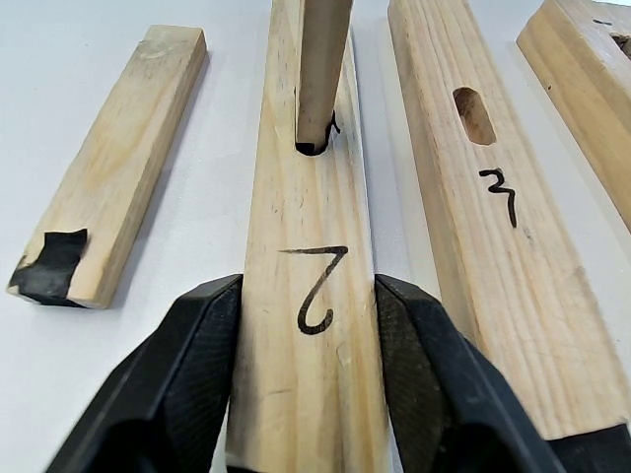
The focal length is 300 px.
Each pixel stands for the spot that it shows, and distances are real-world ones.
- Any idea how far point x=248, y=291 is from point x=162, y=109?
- 97 mm.
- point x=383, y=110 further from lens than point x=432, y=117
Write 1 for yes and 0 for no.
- 1
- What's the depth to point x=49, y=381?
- 93 mm.
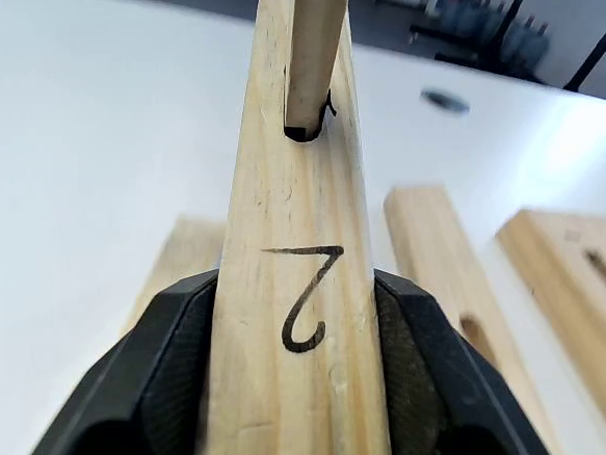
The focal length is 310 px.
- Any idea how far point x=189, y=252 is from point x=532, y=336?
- 182 mm.
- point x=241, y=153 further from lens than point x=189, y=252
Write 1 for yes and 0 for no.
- 0
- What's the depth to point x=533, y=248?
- 185 mm.
